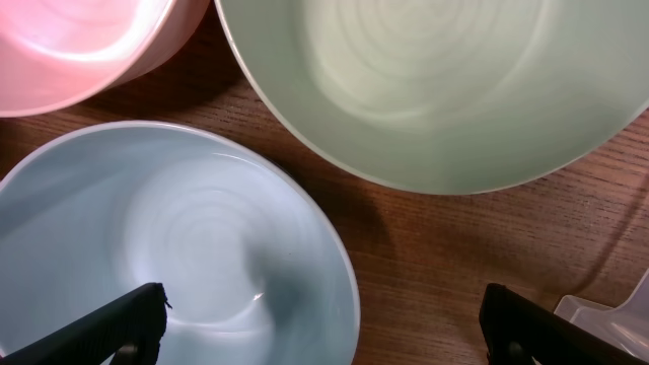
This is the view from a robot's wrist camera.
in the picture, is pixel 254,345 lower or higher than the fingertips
Lower.
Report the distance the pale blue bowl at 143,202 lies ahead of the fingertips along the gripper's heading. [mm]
52 mm.
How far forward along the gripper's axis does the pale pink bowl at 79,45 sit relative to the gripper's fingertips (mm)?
66 mm.
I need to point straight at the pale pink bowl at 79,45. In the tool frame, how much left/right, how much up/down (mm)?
Left 94 mm; up 65 mm.
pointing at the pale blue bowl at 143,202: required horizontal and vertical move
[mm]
Left 77 mm; up 3 mm.
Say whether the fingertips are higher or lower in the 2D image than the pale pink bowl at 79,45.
Lower.
